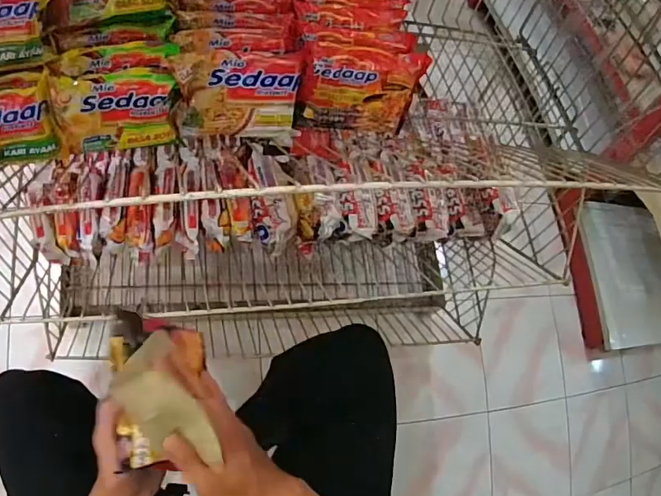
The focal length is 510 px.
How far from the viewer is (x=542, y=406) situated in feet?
4.23

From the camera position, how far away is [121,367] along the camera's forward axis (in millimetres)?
399

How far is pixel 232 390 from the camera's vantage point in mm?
1062

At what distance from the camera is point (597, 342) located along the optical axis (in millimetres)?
1381

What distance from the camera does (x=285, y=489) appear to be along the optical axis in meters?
0.40

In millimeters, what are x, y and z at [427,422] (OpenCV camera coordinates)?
(256, 410, 1179)

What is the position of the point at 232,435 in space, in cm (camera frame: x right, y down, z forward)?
(-7.7, 15.5, 39.5)

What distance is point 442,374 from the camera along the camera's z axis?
48.05 inches

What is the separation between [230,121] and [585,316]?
51.85 inches

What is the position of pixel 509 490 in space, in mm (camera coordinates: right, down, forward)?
(505, 587, 1153)

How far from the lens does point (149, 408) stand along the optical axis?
35.6 centimetres

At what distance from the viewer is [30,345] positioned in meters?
0.99

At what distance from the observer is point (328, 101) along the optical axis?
0.55 meters
